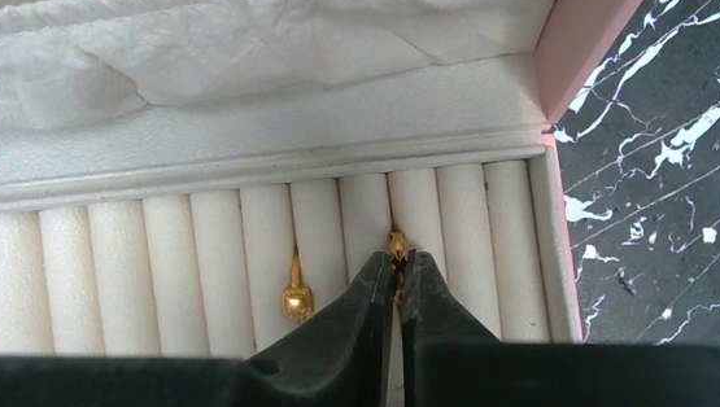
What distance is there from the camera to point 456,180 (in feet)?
0.50

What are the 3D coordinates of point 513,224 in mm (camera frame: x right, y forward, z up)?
(42, 150, -6)

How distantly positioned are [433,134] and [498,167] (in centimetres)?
2.3

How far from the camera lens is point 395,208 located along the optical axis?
0.15m

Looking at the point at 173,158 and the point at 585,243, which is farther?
the point at 585,243

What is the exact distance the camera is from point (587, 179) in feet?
0.70

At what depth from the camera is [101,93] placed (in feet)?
0.40

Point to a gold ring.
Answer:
(396, 243)

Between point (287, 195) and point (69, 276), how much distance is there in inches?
2.45

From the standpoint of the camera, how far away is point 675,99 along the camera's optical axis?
8.30 inches

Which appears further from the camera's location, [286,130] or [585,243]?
[585,243]

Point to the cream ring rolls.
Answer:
(201,262)

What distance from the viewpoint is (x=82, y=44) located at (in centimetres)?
10.6

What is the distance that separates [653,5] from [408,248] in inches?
5.94

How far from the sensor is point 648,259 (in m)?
0.21

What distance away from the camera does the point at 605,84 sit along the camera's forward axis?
214mm

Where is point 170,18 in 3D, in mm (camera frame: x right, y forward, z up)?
(-33, 103, 33)

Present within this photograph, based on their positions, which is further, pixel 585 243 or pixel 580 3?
pixel 585 243

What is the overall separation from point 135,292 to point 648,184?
0.606 feet
